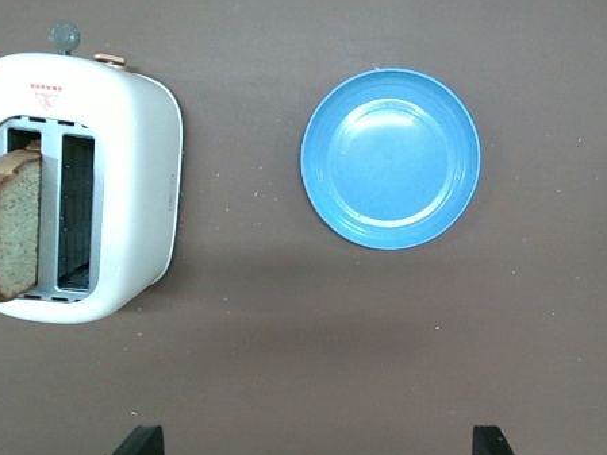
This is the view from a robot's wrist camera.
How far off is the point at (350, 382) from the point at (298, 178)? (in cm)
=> 25.7
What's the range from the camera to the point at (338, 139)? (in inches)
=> 23.0
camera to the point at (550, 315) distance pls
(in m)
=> 0.622
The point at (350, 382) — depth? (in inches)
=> 25.1
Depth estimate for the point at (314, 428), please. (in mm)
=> 646
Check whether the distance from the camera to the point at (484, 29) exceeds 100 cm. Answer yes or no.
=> no
